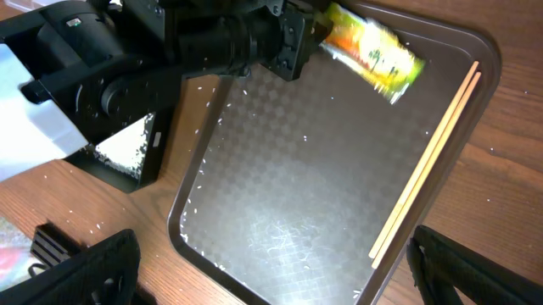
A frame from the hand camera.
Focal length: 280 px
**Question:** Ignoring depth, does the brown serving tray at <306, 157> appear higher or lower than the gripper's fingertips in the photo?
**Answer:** higher

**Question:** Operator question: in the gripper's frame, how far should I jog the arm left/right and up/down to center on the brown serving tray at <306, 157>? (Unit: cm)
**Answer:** 4.6 right, 8.2 down

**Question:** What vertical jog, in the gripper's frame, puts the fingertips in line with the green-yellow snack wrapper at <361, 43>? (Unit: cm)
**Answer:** 5.3 up

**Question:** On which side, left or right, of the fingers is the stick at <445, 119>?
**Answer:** right

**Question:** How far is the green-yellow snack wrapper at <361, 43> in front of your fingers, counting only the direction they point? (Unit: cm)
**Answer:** 27.0

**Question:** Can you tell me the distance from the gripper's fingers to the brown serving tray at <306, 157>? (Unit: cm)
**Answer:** 26.4

